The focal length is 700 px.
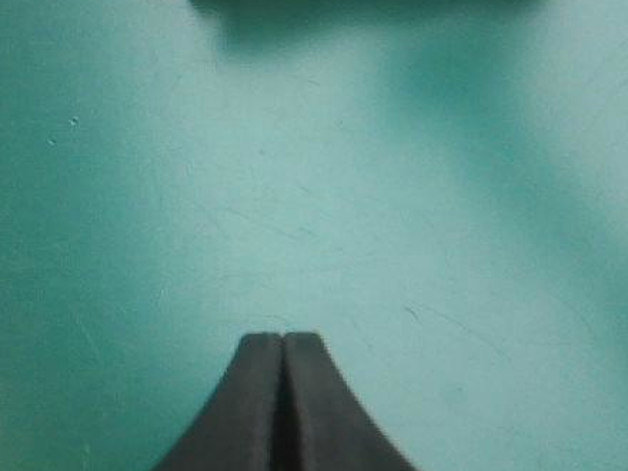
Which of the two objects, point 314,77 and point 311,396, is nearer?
point 311,396

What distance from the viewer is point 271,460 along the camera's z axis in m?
0.090

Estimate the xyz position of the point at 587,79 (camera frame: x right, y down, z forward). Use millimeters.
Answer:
(138, -80, 364)

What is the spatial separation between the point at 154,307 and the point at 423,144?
0.486 feet

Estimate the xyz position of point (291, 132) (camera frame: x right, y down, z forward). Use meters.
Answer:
(-0.011, -0.050, 0.336)

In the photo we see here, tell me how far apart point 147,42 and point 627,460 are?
0.947 feet

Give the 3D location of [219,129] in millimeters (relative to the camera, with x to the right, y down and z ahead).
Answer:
(-45, -51, 331)

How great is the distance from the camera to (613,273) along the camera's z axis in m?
0.340

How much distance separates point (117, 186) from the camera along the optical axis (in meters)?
0.318

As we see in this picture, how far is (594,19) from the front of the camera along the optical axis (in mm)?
373

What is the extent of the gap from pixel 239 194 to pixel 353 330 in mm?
80

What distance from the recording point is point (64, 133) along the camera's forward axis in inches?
12.63

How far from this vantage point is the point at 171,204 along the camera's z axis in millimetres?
319

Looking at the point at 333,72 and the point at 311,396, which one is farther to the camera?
the point at 333,72

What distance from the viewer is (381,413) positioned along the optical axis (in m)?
0.311

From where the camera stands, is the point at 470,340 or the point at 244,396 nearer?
the point at 244,396

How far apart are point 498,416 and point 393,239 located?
0.291 feet

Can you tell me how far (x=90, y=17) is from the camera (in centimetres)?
33.6

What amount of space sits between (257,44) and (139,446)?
19.3 cm

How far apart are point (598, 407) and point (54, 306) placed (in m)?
0.241

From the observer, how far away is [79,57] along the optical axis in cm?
33.1
